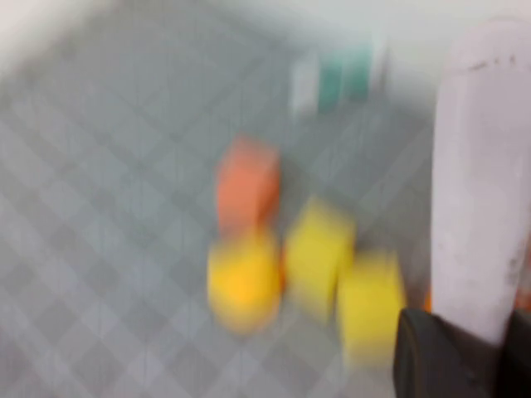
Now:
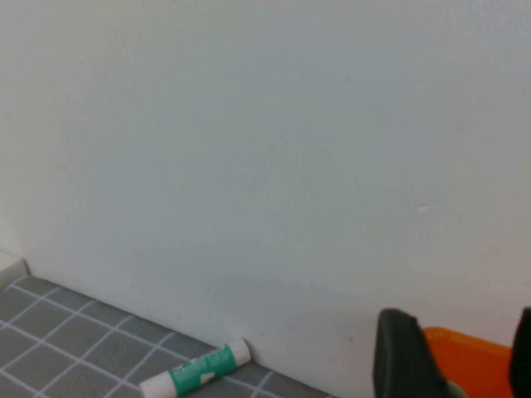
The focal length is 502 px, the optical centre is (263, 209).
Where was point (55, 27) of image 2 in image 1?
out of view
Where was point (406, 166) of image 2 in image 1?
out of view
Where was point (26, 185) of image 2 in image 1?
out of view
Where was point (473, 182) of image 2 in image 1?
out of view
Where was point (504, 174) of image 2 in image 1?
out of view
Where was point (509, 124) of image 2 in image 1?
out of view
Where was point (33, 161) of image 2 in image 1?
out of view
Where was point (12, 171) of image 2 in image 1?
out of view
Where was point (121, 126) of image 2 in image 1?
out of view
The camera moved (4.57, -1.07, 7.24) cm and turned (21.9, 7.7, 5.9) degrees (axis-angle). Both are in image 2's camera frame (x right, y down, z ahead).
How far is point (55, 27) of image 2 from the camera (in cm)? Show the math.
Same point in image 1: out of view, so can't triangulate
Estimated depth ~ 34.7 cm
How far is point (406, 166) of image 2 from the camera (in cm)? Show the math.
Same point in image 1: out of view, so can't triangulate
Estimated depth ~ 26.3 cm
